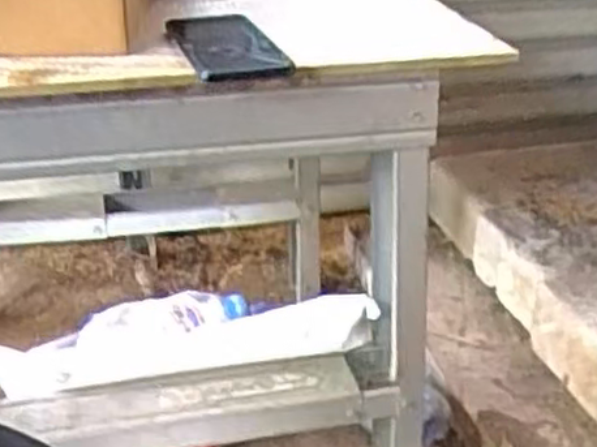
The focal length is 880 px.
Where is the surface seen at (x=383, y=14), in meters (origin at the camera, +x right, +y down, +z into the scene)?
(0.095, -0.231, 0.967)

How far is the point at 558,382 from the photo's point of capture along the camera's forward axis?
3.679 feet

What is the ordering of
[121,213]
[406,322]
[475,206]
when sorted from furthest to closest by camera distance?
[475,206] > [121,213] > [406,322]

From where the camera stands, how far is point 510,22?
1.454m

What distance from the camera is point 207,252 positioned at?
1536mm

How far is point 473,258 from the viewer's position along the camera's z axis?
136.4cm

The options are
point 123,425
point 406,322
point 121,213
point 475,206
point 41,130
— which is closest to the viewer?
point 41,130

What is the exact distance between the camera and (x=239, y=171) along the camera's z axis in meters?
1.398

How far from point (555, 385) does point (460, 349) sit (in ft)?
0.429

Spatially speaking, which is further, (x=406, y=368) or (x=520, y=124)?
(x=520, y=124)

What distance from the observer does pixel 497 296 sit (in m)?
1.299

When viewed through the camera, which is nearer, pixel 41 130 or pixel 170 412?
pixel 41 130

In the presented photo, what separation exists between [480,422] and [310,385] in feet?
0.880

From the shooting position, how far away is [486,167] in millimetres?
1470

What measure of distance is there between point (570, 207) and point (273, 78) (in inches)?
31.18

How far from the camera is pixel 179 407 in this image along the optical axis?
0.868 metres

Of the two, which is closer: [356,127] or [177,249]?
[356,127]

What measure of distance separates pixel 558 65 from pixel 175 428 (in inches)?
41.74

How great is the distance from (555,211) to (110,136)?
33.14 inches

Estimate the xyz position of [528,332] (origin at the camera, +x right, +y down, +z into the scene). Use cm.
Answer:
(31.6, 14.9, 123.1)

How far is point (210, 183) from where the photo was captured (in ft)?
4.595

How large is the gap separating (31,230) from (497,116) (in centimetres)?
83.5

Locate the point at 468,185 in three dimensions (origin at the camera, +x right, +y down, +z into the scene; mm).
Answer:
(271, -61, 1414)
